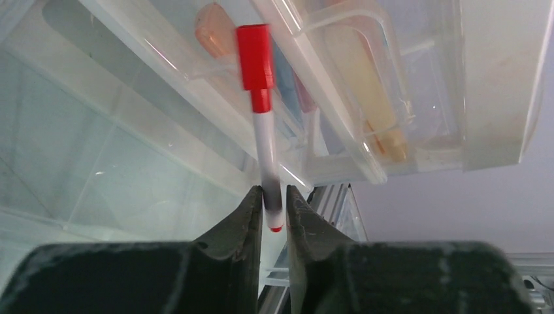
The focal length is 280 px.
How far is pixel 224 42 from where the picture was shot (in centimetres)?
15.7

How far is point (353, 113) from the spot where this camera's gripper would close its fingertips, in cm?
6.4

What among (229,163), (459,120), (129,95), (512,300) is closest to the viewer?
(512,300)

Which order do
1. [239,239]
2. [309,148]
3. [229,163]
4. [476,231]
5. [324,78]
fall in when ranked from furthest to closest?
[476,231] > [229,163] > [309,148] > [324,78] > [239,239]

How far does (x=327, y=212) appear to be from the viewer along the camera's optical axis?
0.480 meters

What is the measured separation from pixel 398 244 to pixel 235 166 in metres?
0.261

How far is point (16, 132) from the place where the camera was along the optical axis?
0.457 ft

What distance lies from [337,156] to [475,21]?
153 mm

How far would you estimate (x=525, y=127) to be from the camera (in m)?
0.149

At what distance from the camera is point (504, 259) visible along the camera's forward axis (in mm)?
33

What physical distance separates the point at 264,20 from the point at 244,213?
75 millimetres

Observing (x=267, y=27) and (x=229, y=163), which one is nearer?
(x=267, y=27)

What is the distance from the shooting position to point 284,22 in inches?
4.31

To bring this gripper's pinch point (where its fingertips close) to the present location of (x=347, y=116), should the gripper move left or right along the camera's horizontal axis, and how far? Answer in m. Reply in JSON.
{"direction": "right", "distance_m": 0.041}

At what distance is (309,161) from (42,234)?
18.9cm

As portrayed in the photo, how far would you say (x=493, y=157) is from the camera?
17.7 cm

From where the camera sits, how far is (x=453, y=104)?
0.502ft

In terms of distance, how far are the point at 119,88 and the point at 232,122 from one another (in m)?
0.085

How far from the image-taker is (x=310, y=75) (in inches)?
5.14

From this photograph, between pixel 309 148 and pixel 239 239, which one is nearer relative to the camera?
pixel 239 239

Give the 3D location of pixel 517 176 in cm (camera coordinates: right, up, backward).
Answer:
(43.1, -3.4, -50.2)

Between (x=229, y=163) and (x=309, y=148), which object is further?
(x=229, y=163)

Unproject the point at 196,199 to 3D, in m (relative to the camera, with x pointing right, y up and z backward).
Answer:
(-0.068, -0.035, -0.235)

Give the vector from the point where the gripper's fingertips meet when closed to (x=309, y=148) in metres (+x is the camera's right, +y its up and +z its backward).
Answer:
(0.030, 0.026, -0.107)

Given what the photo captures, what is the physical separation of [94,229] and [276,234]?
206 millimetres

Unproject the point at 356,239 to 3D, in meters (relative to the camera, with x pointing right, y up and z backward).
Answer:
(0.165, -0.172, -0.594)

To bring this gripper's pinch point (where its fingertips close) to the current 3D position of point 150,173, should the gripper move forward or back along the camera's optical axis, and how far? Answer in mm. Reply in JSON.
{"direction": "forward", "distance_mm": 51}
